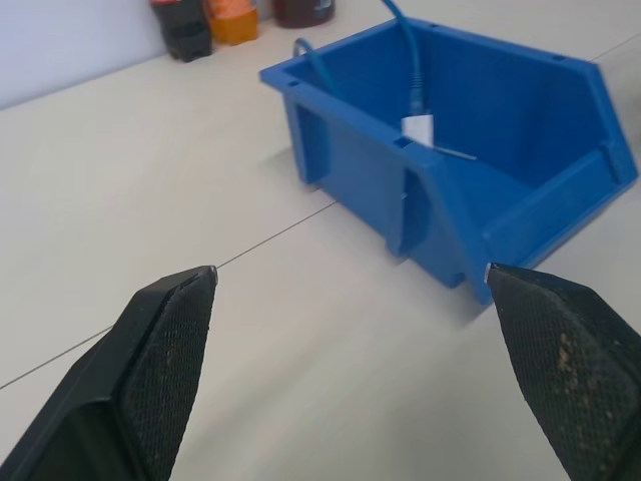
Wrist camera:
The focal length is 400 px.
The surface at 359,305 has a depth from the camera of 22 cm.
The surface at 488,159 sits 28 cm from the camera.
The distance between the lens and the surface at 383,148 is 19 cm.
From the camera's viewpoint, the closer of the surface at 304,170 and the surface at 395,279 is the surface at 395,279.
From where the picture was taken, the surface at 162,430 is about 7 cm away.
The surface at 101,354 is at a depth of 6 cm.
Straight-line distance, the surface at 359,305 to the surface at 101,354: 16 cm.
